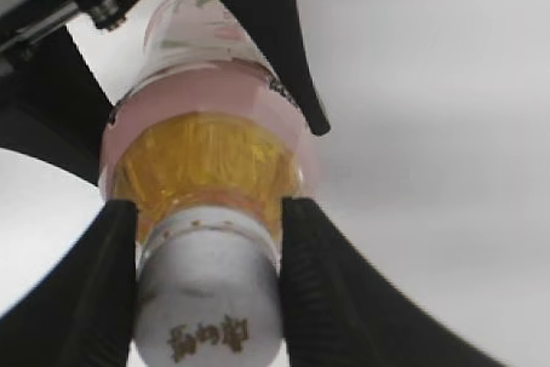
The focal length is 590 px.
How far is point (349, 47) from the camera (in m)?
0.324
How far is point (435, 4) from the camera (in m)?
0.325
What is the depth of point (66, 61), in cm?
20.0
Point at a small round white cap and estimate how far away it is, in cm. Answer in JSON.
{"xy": [205, 307], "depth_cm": 10.1}
